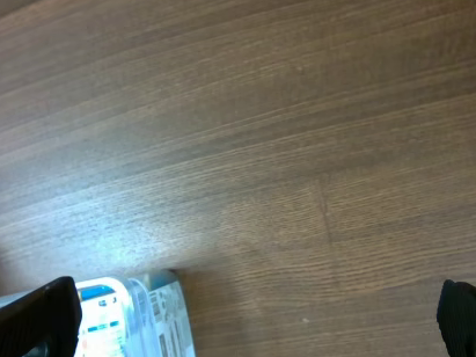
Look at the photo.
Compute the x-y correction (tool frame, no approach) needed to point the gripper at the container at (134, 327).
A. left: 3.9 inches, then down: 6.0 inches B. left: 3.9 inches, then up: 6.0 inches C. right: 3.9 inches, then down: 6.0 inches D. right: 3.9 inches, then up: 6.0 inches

A

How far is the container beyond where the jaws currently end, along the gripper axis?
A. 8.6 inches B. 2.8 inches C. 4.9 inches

C

